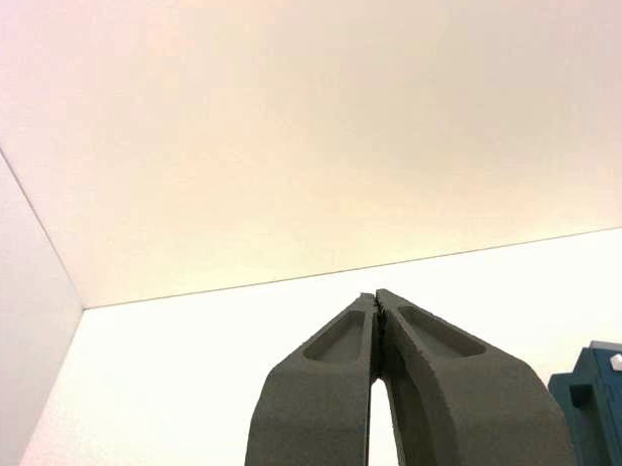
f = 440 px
The z-distance from the camera to the surface at [138, 251] is 53.7 cm.
From the camera's viewpoint, the farther of the surface at [336, 106] and the surface at [465, 455] is the surface at [336, 106].
The z-distance from the camera to the surface at [474, 32] is 43.8 cm.
The camera sees the surface at [587, 199] at a depth of 57.4 cm.
The photo places the surface at [476, 270] at a depth of 56.4 cm.
Taking depth into account, the surface at [163, 263] and the surface at [138, 251] are 3.2 cm apart.
Measured from the camera, the surface at [163, 263] is 54.9 cm away.
